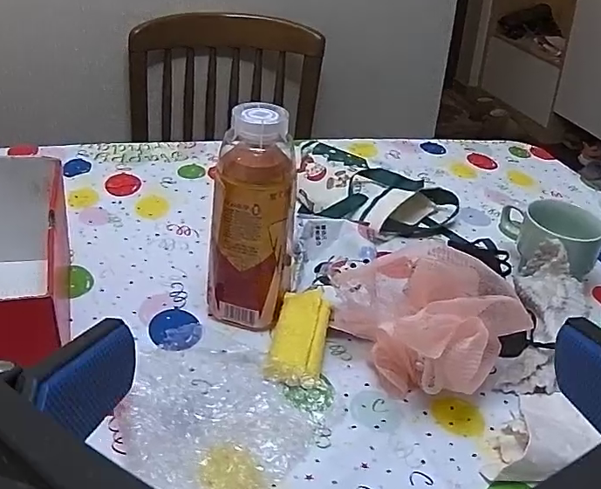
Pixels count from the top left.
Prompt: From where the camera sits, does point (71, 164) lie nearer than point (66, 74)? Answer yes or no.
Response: yes

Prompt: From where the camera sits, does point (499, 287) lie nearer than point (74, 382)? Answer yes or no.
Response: no

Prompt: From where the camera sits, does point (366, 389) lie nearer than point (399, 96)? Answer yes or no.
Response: yes

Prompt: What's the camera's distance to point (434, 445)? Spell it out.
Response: forty-six centimetres

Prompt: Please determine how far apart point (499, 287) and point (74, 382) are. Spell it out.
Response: forty-three centimetres

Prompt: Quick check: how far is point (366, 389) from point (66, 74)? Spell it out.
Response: one hundred sixteen centimetres

